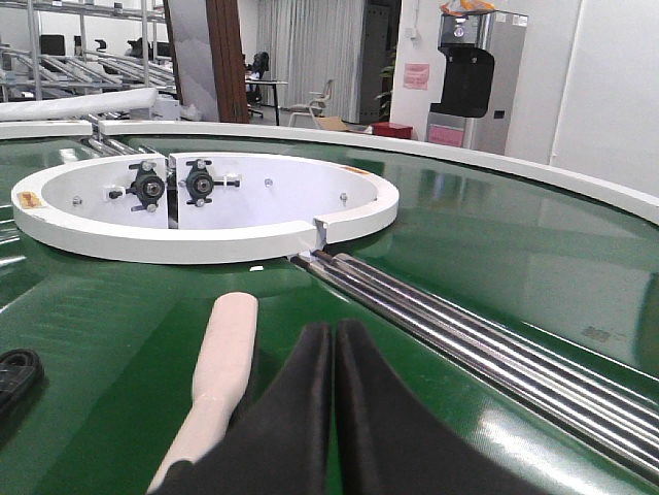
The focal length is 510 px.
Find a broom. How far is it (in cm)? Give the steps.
Pixel: (221, 361)
Opposite edges: (192, 390), (237, 405)
Size in pixels = √((237 − 192)² + (405 − 390)²) = 47 px
Physical size ≈ 3.0 cm
Depth = focal length × physical size / size in pixels = 510 × 3.0 / 47 = 32.6 cm
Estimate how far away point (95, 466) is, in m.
0.32
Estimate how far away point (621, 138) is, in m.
2.98
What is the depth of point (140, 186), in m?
1.02
